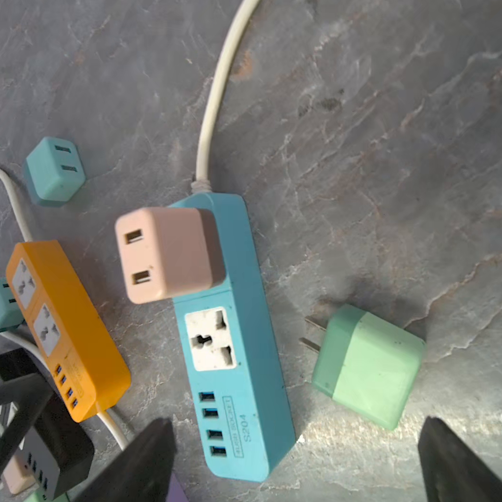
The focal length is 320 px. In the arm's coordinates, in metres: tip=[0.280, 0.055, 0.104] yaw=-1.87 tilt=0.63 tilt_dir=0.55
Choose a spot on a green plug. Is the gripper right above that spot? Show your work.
Green plug: at (368, 368)
Spot straight below the gripper: (359, 357)
Error right in the image ~ 0.005 m
Error up in the image ~ -0.005 m
Image right, in the arm's axes = (cos(yaw), sin(yaw)) = (cos(-1.87), sin(-1.87)) = (-0.295, -0.956)
Image up, in the arm's axes = (-sin(yaw), cos(yaw)) = (0.956, -0.295)
Move = error right * image right + error up * image up = 0.005 * (-0.295, -0.956) + (-0.005) * (0.956, -0.295) = (-0.006, -0.003) m
Target = tip + move = (0.280, 0.055) + (-0.006, -0.003) = (0.274, 0.052) m
Length of the move = sqrt((-0.006)**2 + (-0.003)**2) = 0.007 m
Lined up (within 0.02 m)? 0.007 < 0.02, so yes
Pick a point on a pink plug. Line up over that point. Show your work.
Pink plug: at (169, 253)
Spot straight below the gripper: (359, 357)
Error right in the image ~ -0.078 m
Error up in the image ~ 0.046 m
Image right, in the arm's axes = (cos(yaw), sin(yaw)) = (cos(-1.87), sin(-1.87)) = (-0.295, -0.956)
Image up, in the arm's axes = (-sin(yaw), cos(yaw)) = (0.956, -0.295)
Move = error right * image right + error up * image up = -0.078 * (-0.295, -0.956) + 0.046 * (0.956, -0.295) = (0.067, 0.061) m
Target = tip + move = (0.280, 0.055) + (0.067, 0.061) = (0.347, 0.116) m
Length of the move = sqrt(0.067**2 + 0.061**2) = 0.091 m
Already lined up (within 0.02 m)? 0.091 >= 0.02, so no
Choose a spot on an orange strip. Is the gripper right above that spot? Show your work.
Orange strip: at (64, 314)
Spot straight below the gripper: (359, 357)
Error right in the image ~ -0.258 m
Error up in the image ~ -0.011 m (as if seen from straight overhead; perspective puts the point's pixel above the landing spot)
Image right, in the arm's axes = (cos(yaw), sin(yaw)) = (cos(-1.87), sin(-1.87)) = (-0.295, -0.956)
Image up, in the arm's axes = (-sin(yaw), cos(yaw)) = (0.956, -0.295)
Move = error right * image right + error up * image up = -0.258 * (-0.295, -0.956) + (-0.011) * (0.956, -0.295) = (0.066, 0.250) m
Target = tip + move = (0.280, 0.055) + (0.066, 0.250) = (0.346, 0.305) m
Length of the move = sqrt(0.066**2 + 0.250**2) = 0.259 m
Lined up (within 0.02 m)? 0.259 >= 0.02, so no
